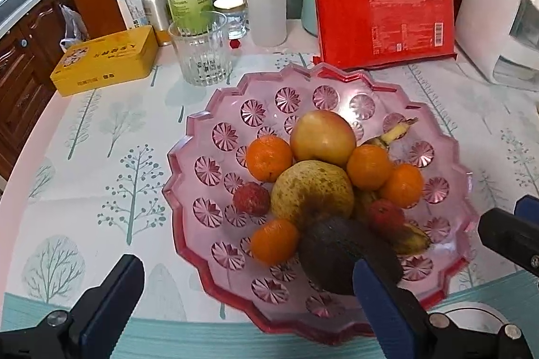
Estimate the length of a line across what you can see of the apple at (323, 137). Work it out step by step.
Real size: about 6.1 cm
Endpoints: (291, 133), (356, 142)
Size in the image = sqrt((356 - 291)^2 + (142 - 133)^2) = 66 px
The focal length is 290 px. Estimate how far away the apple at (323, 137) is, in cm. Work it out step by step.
Distance from the camera = focal length * real size / size in the image = 290 * 6.1 / 66 = 26.8 cm
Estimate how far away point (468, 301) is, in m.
0.213
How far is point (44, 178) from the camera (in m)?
0.341
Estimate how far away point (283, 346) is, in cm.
21.9
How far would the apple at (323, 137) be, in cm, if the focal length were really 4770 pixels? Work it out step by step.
Distance from the camera = focal length * real size / size in the image = 4770 * 6.1 / 66 = 440.9 cm
